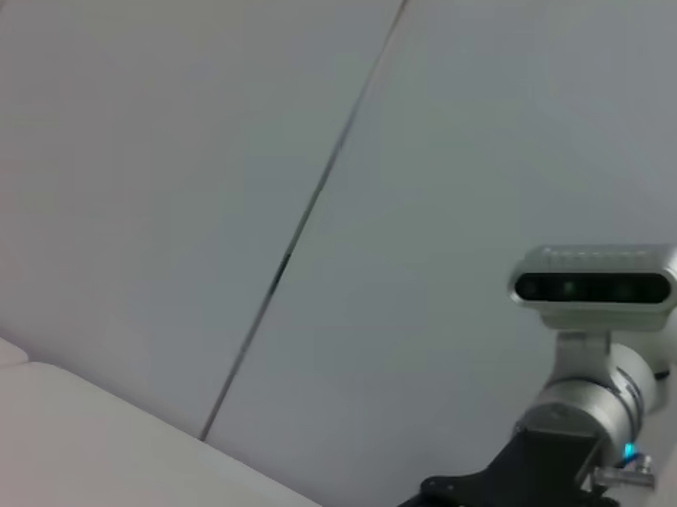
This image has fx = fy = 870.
**Question:** How far does the camera sit from the surface at (624, 144)?
**Answer:** 78.7 centimeters

**Question:** Given 100 centimeters, is the surface at (498, 371) nearer the camera than that? Return a boolean.
**Answer:** True

**Question:** Give the depth of the surface at (166, 361) relative to the camera.
**Answer:** 87.3 centimeters

**Question:** How far back from the lens is the surface at (33, 105)?
**Answer:** 90.2 centimeters

**Question:** How far would I have to move to get from the surface at (33, 105) to the surface at (86, 38) in a straight line?
**Answer:** 8.8 centimeters

**Question:** how far the surface at (498, 371) from the surface at (362, 62)
**Answer:** 31.8 centimeters

**Question:** Estimate the true distance between the surface at (166, 361) and the surface at (240, 478).
**Answer:** 14.7 centimeters

